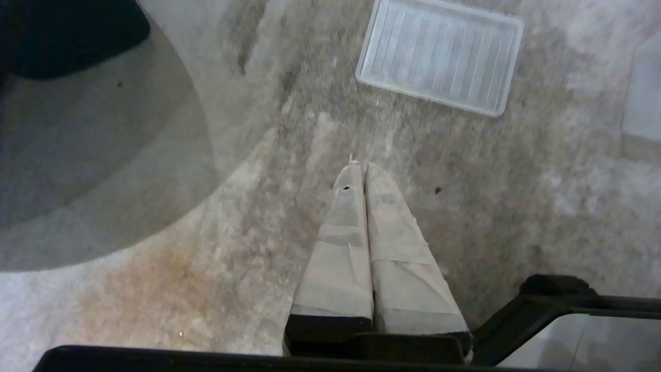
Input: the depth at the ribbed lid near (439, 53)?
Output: 23.8 in
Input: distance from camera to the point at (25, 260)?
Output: 23.9 in
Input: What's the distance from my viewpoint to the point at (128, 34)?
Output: 23.1 in
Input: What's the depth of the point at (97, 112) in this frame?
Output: 24.4 in
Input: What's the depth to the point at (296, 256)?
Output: 23.3 in
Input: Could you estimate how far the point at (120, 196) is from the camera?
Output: 24.0 in
